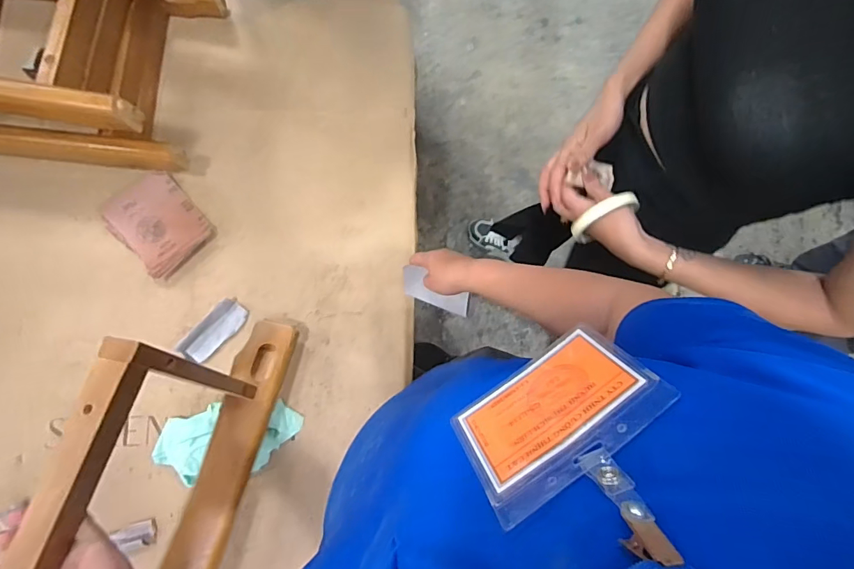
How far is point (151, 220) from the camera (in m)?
0.735
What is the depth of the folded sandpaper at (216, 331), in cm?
73.2
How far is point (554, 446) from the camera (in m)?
0.214
